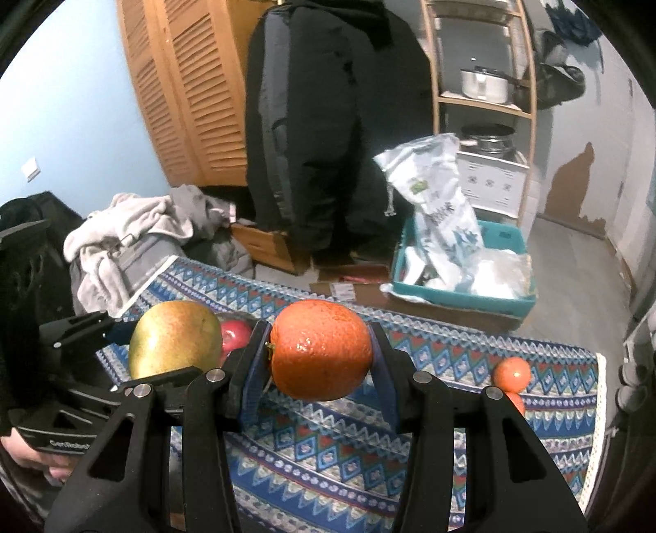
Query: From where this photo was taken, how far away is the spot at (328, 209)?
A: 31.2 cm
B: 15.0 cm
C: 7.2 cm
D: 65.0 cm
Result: D
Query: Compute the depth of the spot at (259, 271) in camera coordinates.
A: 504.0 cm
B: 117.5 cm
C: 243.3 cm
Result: B
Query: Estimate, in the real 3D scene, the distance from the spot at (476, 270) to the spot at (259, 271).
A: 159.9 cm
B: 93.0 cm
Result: B
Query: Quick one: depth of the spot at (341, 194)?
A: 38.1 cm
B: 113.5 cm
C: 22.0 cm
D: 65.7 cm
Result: D
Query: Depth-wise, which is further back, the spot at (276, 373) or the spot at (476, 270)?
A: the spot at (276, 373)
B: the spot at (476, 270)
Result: B
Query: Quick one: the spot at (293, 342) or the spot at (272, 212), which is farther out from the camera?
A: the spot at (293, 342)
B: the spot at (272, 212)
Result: B
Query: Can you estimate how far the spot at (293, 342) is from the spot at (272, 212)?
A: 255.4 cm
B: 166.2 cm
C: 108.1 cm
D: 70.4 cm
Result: D
